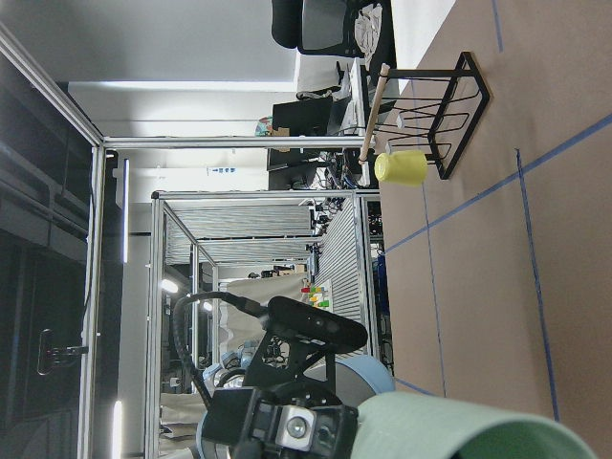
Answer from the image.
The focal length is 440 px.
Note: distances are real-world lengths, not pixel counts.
Q: How far would I have to move to get from point <210, 141> to point <360, 264> in a straight line? Round it.
A: 0.97 m
Q: Say whether point <596, 275> sits closer to the lens than point <488, 437> does.
A: No
Q: So how far away from us is point <483, 229> in this picture? Round it.
A: 0.80 m
Q: Need depth of point <491, 288> from the camera. Round it.
A: 0.78 m
Q: How far into the scene is point <360, 264>, counting from the camera? Round it.
A: 2.08 m
Q: Ranking point <210, 141> and point <223, 439> by distance from the camera, which comes out farther?
A: Point <210, 141>
Q: How far is point <488, 437> located from point <491, 288>? Round it.
A: 0.60 m
Q: Any idea how far point <223, 439> is from point <596, 275>? Round it.
A: 0.49 m
